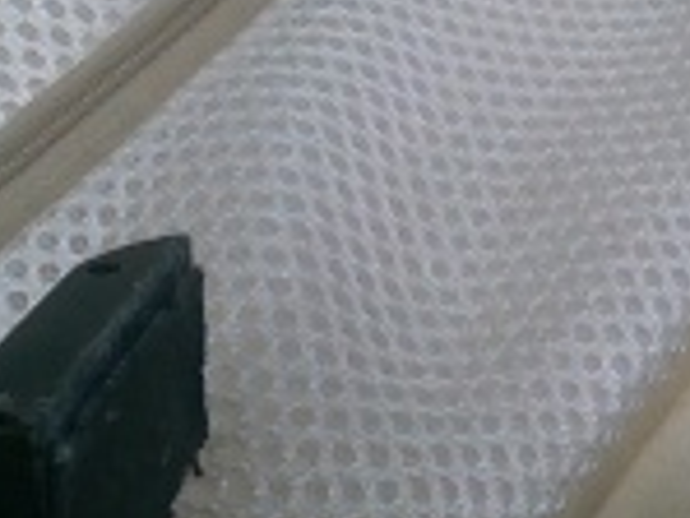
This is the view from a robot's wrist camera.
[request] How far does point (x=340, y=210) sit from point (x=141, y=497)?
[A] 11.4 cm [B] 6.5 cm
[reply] B
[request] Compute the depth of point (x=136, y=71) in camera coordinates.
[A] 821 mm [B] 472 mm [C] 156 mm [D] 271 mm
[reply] C
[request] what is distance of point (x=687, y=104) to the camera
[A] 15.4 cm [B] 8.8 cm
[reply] A
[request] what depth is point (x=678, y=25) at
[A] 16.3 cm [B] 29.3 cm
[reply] A
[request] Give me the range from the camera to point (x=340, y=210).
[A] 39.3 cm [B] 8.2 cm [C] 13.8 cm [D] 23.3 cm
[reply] C
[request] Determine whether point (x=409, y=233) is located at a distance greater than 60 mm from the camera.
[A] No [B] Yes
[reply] B
